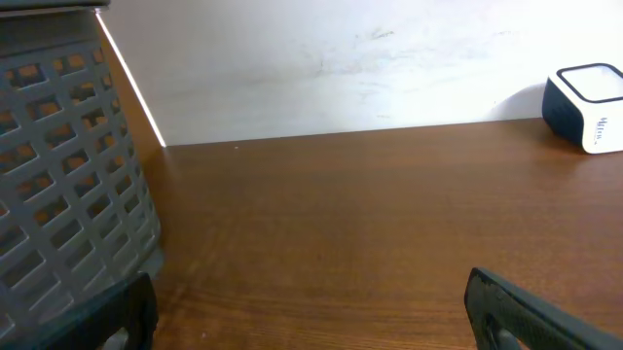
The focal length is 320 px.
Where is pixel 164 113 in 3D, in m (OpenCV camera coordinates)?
(-0.345, -0.147, 0.735)

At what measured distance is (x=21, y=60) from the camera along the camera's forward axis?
0.688 feet

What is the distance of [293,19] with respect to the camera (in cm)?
55.9

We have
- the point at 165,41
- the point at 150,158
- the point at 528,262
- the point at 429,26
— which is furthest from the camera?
the point at 150,158

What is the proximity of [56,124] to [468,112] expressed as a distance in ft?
1.920

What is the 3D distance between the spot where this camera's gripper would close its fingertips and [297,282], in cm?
24.3

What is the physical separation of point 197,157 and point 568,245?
0.628 meters

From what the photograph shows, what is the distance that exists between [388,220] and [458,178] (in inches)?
5.08

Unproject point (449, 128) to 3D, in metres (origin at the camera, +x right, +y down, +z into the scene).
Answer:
(0.247, -0.085, 0.570)

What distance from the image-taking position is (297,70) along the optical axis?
0.607 m

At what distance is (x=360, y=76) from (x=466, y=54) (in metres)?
0.179

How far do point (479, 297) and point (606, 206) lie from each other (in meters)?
0.372

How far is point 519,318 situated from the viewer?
69 millimetres

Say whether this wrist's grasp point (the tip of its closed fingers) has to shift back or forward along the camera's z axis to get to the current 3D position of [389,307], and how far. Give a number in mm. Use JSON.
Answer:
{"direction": "forward", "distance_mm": 185}

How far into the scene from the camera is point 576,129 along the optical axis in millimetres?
428

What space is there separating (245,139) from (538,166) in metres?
0.548

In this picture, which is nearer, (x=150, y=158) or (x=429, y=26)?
(x=429, y=26)

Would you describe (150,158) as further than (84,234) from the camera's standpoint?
Yes

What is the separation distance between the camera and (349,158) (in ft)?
1.781

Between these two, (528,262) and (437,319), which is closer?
(437,319)

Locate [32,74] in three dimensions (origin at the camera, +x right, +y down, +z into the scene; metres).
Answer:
(-0.194, -0.071, 0.217)

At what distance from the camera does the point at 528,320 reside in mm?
67

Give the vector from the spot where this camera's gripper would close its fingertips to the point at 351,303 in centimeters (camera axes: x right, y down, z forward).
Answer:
(3.7, 8.5, 19.6)

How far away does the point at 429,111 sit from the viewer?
0.585 metres

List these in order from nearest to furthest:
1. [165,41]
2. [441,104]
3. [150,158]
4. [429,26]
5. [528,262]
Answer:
[528,262], [429,26], [441,104], [165,41], [150,158]

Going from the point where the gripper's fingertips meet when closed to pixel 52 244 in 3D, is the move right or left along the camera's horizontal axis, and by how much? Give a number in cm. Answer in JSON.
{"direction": "left", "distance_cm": 20.0}

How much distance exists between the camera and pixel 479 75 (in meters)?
0.532
